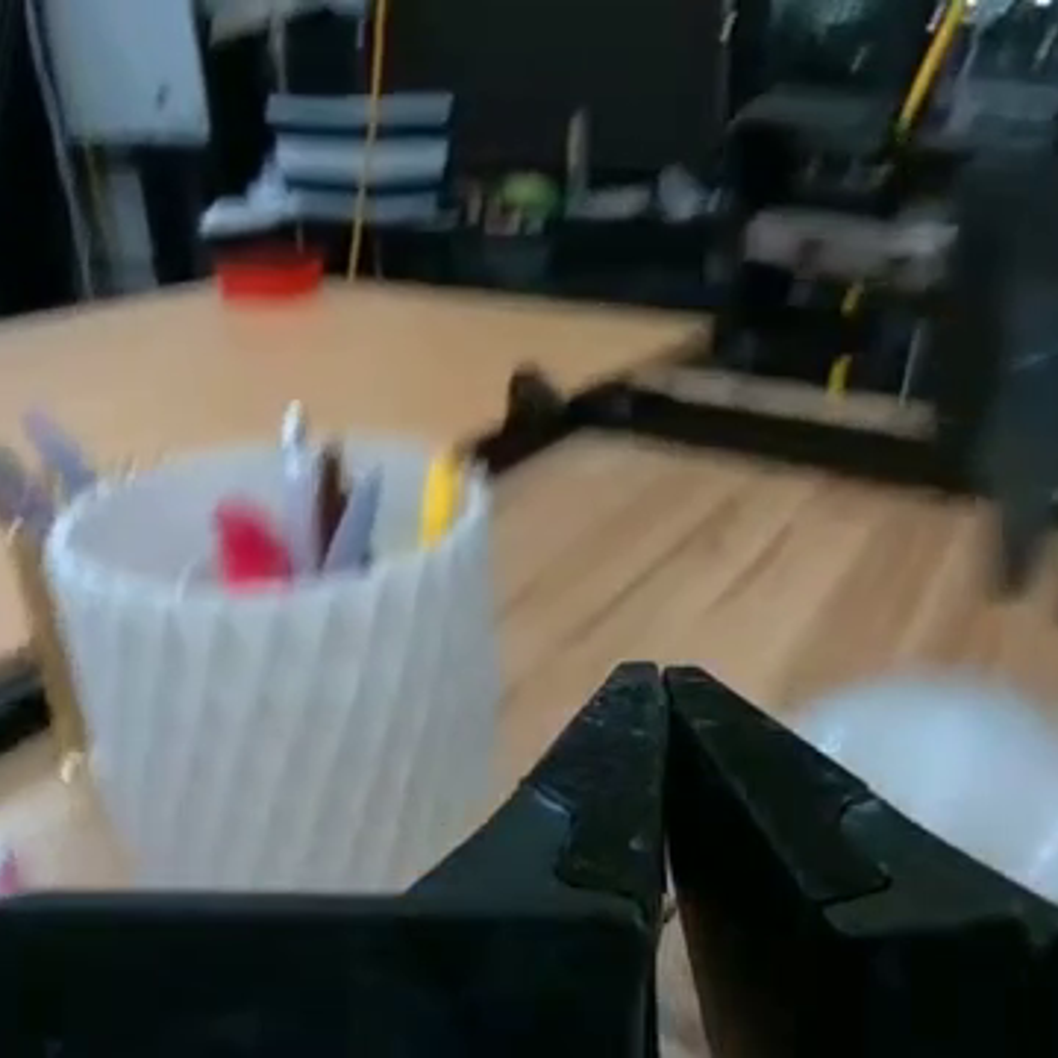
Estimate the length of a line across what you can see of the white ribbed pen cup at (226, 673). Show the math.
Actual size ≈ 11.0 cm
Opposite edges: (77, 684), (499, 655)
Size in pixels = √((499 - 77)² + (684 - 655)²) = 423 px
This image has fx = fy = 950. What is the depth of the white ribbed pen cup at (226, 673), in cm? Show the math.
Depth = focal length × actual size / size in pixels = 950 × 11.0 / 423 = 24.7 cm
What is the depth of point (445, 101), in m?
2.46
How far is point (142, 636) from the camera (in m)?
0.22
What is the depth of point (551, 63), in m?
2.47
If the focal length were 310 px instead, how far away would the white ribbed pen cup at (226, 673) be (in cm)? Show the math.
Depth = focal length × actual size / size in pixels = 310 × 11.0 / 423 = 8.1 cm
